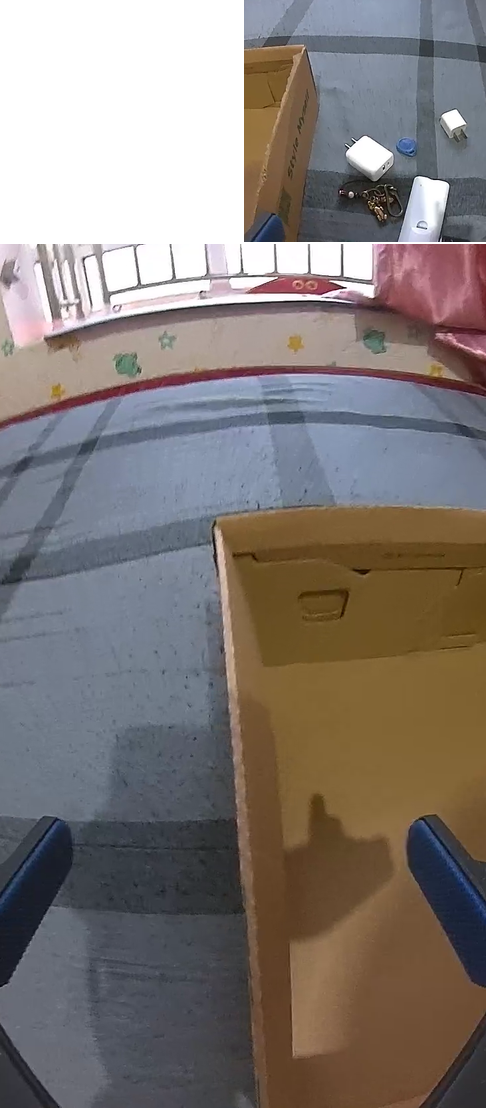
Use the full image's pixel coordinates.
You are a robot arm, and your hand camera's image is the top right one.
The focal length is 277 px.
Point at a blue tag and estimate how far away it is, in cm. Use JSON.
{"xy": [406, 147], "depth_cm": 38.2}
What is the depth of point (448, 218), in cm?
32.7
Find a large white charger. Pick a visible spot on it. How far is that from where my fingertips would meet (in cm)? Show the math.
Where the fingertips would meet: pixel (402, 210), depth ≈ 12.9 cm
Large white charger: pixel (370, 157), depth ≈ 35.2 cm
Forward = object depth - fingertip depth = 35.2 - 12.9 = 22.3 cm
Right of the fingertips ≈ -4.0 cm
Down from the fingertips ≈ -0.6 cm
Distance = √(forward² + right² + down²) = √(22.3² + (-4.0)² + (-0.6)²) = 22.7 cm
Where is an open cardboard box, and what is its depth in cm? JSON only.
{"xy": [297, 146], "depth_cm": 31.3}
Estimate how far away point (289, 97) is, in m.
0.286
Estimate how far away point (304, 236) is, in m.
0.304
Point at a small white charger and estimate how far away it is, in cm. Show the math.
Location: (454, 126)
Opposite edges: (445, 112), (463, 138)
Size in pixels = √((463 - 445)² + (138 - 112)²) = 32 px
Real size ≈ 4.7 cm
Distance = focal length × real size / size in pixels = 277 × 4.7 / 32 = 40.7 cm
